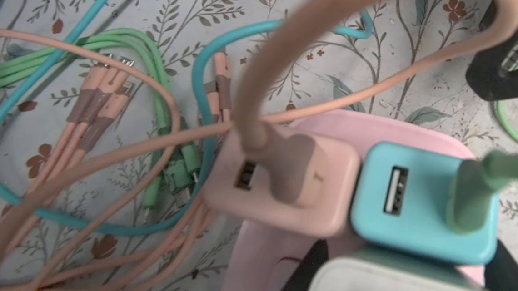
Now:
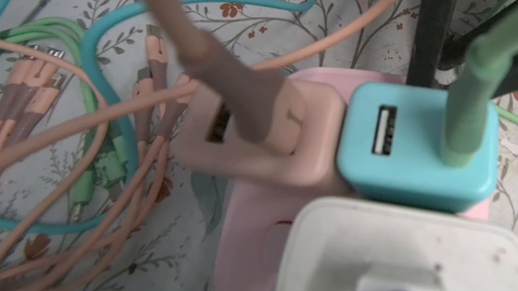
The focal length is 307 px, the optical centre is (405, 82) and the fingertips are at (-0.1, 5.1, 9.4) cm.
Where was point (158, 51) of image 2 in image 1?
[224, 67]
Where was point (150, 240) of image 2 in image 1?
[212, 247]
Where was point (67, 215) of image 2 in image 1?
[133, 218]
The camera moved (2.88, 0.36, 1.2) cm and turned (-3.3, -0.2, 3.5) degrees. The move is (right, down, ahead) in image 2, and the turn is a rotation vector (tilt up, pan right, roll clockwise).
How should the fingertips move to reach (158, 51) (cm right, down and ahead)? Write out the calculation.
In image 1: (224, 67)
Lens distortion: small
Corrected for the turn = (224, 67) rotated by (3.3, 0.2, -3.5) degrees = (224, 60)
Disparity in x = 224 - 158 = 66 px
Pixels from centre = 224 - 405 = -181 px
Depth = (focal length * move right - pixels from centre * move ahead) / disparity = (307 * 2.88 - (-181) * 1.2) / 66 = (884.16 - (-217.2)) / 66 = 1101.36 / 66 = 16.7 cm
Right of the camera = (x - centre x) * depth / focal length = (158 - 405) * 16.7 / 307 = -13.4 cm
Down from the camera = (y - centre y) * depth / focal length = (51 - 82) * 16.7 / 307 = -1.7 cm
Offset = (right, down, depth) - fingertips = (-13.4, -1.7, 16.7) - (-0.1, 5.1, 9.4) = (-13.3, -6.8, 7.3) cm
Would closing now pinch that exact spot? no
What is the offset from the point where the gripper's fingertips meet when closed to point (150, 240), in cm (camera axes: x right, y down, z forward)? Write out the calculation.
In image 1: (212, 247)
Lens distortion: small
Corrected for the turn = (212, 247) rotated by (3.3, 0.2, -3.5) degrees = (229, 235)
Disparity in x = 229 - 150 = 79 px
Pixels from centre = 229 - 405 = -176 px
Depth = (focal length * move right - pixels from centre * move ahead) / disparity = (307 * 2.88 - (-176) * 1.2) / 79 = (884.16 - (-211.2)) / 79 = 1095.36 / 79 = 13.9 cm
Right of the camera: about -11.6 cm
Down from the camera: about 6.7 cm
Offset = (right, down, depth) - fingertips = (-11.6, 6.7, 13.9) - (-0.1, 5.1, 9.4) = (-11.5, 1.6, 4.5) cm
Would closing now pinch that exact spot? no
